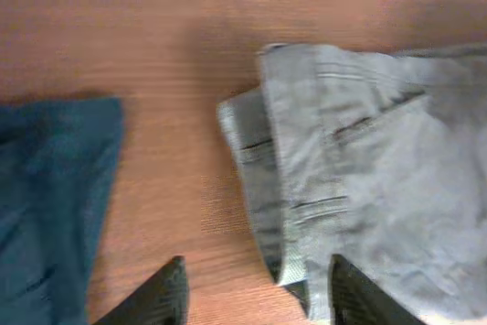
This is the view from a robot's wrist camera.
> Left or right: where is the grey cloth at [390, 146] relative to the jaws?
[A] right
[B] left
[A] right
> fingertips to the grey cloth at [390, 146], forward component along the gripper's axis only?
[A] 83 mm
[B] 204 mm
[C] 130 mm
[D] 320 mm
[B] 204 mm
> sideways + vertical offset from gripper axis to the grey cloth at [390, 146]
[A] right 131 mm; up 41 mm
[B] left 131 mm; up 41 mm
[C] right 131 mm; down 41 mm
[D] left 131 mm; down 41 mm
[C] right 131 mm; down 41 mm
